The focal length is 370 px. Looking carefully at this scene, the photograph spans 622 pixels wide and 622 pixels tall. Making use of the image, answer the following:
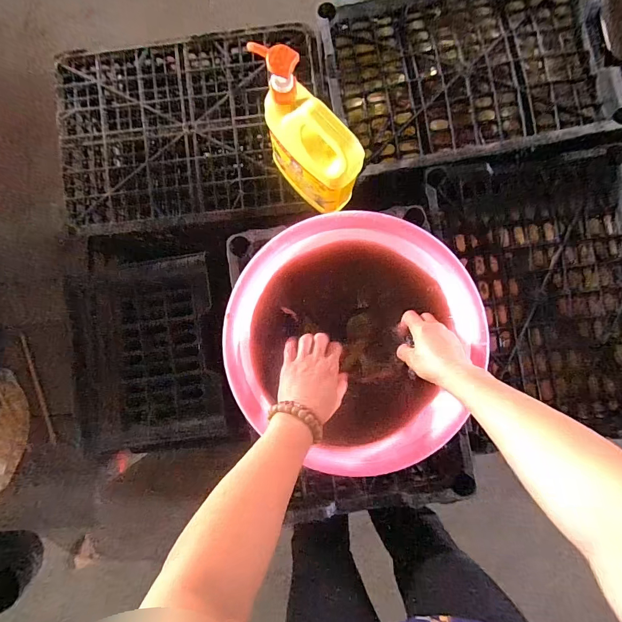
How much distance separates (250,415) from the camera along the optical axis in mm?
492

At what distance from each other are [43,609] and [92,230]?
1513 mm

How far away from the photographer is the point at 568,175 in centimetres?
61.7

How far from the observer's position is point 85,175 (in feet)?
2.178

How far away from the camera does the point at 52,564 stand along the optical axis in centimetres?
135.8

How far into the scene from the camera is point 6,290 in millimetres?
751

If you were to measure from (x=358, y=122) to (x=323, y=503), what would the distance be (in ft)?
2.127

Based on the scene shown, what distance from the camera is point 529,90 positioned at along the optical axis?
0.629m

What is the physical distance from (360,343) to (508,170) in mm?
399

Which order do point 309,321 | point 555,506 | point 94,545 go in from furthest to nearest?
point 94,545 > point 309,321 > point 555,506

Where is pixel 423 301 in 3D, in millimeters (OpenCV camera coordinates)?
(164, -14, 535)

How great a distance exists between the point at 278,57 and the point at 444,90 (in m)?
0.375

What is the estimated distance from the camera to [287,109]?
0.456m

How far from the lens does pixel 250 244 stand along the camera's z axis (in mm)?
615

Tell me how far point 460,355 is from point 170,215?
530mm

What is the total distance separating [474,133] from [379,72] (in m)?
0.202

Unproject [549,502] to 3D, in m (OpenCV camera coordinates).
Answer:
(0.200, 0.161, 0.309)

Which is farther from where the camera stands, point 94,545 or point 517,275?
point 94,545

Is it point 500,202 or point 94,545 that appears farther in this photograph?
point 94,545

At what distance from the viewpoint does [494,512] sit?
69.7 centimetres

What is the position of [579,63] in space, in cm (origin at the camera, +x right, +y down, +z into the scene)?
(46.3, -42.7, 63.3)

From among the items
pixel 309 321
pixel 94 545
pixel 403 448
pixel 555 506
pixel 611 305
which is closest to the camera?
pixel 555 506
